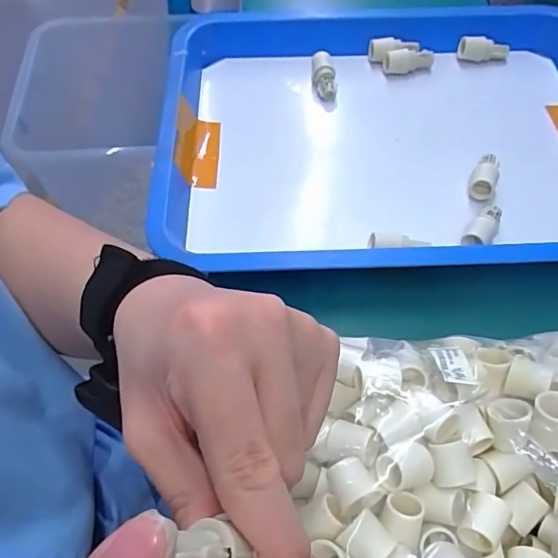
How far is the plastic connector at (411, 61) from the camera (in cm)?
51.5
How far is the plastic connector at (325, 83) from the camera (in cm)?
50.7
